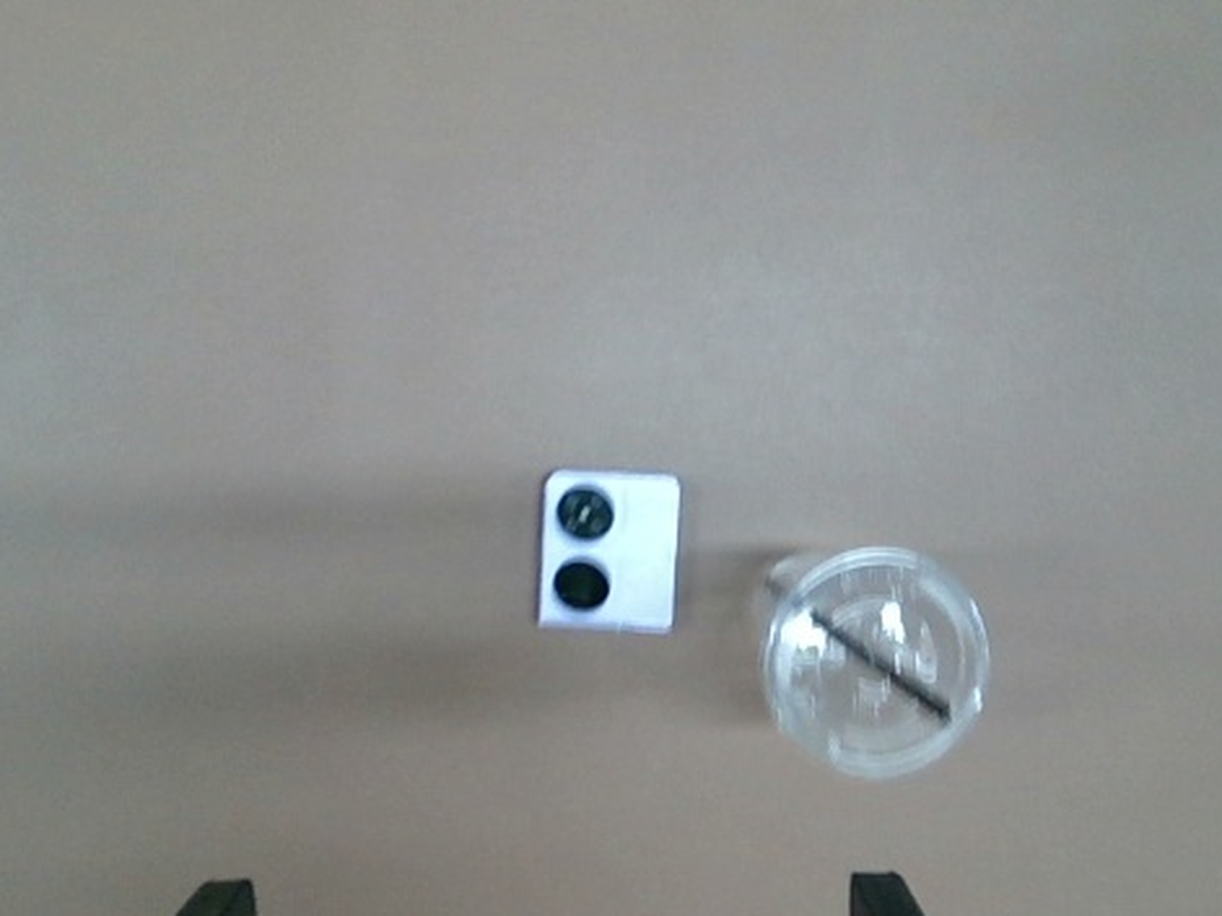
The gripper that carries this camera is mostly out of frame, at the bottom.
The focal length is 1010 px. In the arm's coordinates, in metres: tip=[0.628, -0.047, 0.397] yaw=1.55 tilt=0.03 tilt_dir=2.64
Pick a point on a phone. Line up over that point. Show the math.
Phone: at (608, 556)
Spot straight below the gripper: (586, 567)
Gap right in the picture ~ 0.013 m
Gap up in the picture ~ 0.005 m
Picture right, in the arm's axes = (cos(yaw), sin(yaw)) = (cos(1.55), sin(1.55)) = (0.021, 1.000)
Picture up, in the arm's axes = (-sin(yaw), cos(yaw)) = (-1.000, 0.021)
Move = gap right * picture right + gap up * picture up = 0.013 * (0.021, 1.000) + 0.005 * (-1.000, 0.021) = (-0.005, 0.013) m
Goal = tip + move = (0.628, -0.047) + (-0.005, 0.013) = (0.623, -0.034) m
Distance to move = sqrt((-0.005)**2 + 0.013**2) = 0.014 m
Lined up already (within 0.02 m)? 0.014 < 0.02, so yes
